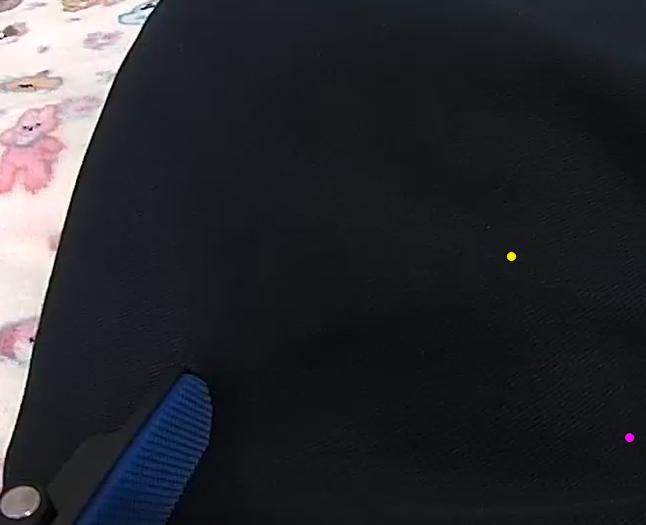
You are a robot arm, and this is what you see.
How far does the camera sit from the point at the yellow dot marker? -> 109mm
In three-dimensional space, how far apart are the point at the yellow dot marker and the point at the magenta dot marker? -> 41mm
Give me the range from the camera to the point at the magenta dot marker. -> 93mm
